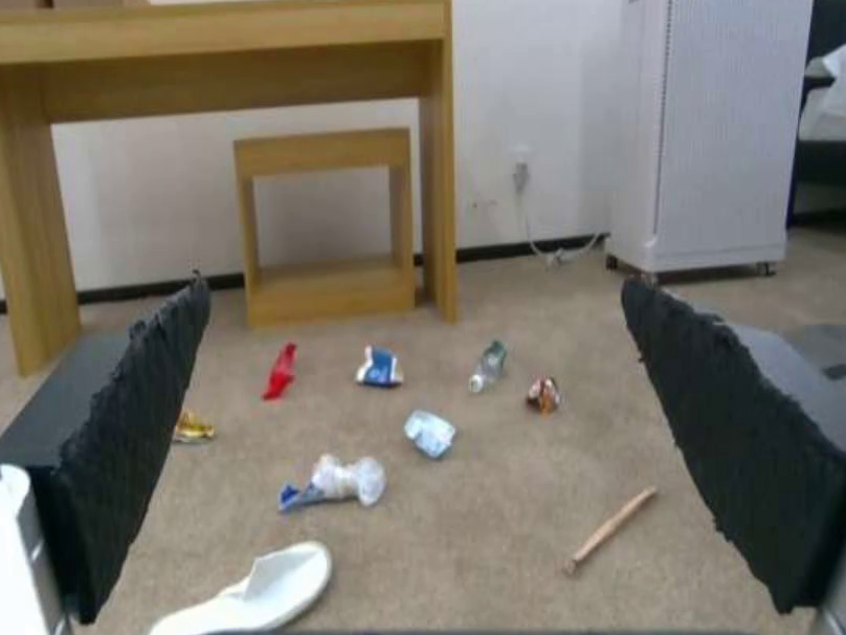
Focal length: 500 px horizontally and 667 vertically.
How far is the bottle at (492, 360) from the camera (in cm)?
130.9
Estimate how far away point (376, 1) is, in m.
1.44
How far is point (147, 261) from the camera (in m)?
2.07
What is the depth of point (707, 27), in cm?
163.1
